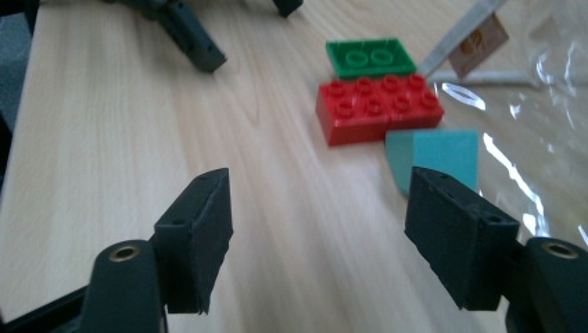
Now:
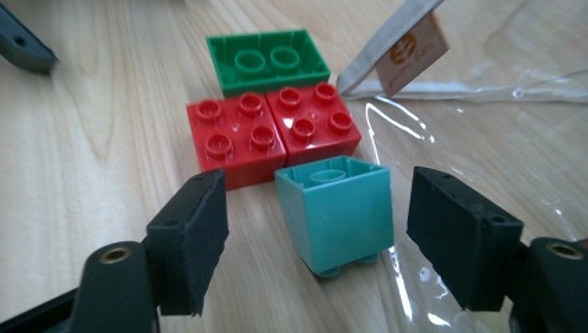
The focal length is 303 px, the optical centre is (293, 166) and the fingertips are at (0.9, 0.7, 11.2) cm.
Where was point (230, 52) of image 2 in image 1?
[342, 52]
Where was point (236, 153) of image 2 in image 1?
[357, 115]
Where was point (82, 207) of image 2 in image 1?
[249, 151]
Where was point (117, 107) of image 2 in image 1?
[258, 92]
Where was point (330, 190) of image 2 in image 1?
[432, 139]
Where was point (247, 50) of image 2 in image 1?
[354, 51]
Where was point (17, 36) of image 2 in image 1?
[209, 45]
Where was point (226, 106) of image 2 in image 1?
[347, 86]
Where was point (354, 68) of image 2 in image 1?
[429, 60]
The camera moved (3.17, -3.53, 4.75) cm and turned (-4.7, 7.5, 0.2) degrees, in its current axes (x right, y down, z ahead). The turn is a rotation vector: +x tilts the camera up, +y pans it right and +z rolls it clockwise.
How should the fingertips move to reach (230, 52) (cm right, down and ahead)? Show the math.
Match in image 1: (342, 52)
Lens distortion: small
Corrected for the turn = (342, 52) rotated by (4.7, -7.5, -0.2) degrees = (302, 24)
Disparity in x = 302 - 230 = 72 px
Pixels from centre = 302 - 293 = 9 px
Depth = (focal length · move right - pixels from centre · move ahead) / disparity = (303 · 3.17 - 9 · 4.75) / 72 = (960.51 - 42.75) / 72 = 917.76 / 72 = 12.7 cm
Right of the camera = (x - centre x) · depth / focal length = (230 - 293) · 12.7 / 303 = -2.6 cm
Down from the camera = (y - centre y) · depth / focal length = (52 - 166) · 12.7 / 303 = -4.8 cm
Offset = (right, down, depth) - fingertips = (-2.6, -4.8, 12.7) - (0.9, 0.7, 11.2) = (-3.5, -5.5, 1.5) cm
Between the fingers? no
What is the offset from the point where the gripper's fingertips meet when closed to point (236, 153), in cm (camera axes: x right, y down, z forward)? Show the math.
Match in image 1: (357, 115)
Lens distortion: small
Corrected for the turn = (357, 115) rotated by (4.7, -7.5, -0.2) degrees = (317, 90)
Disparity in x = 317 - 236 = 81 px
Pixels from centre = 317 - 293 = 24 px
Depth = (focal length · move right - pixels from centre · move ahead) / disparity = (303 · 3.17 - 24 · 4.75) / 81 = (960.51 - 114) / 81 = 846.51 / 81 = 10.5 cm
Right of the camera = (x - centre x) · depth / focal length = (236 - 293) · 10.5 / 303 = -2.0 cm
Down from the camera = (y - centre y) · depth / focal length = (153 - 166) · 10.5 / 303 = -0.5 cm
Offset = (right, down, depth) - fingertips = (-2.0, -0.5, 10.5) - (0.9, 0.7, 11.2) = (-2.9, -1.2, -0.7) cm
Between the fingers? maybe
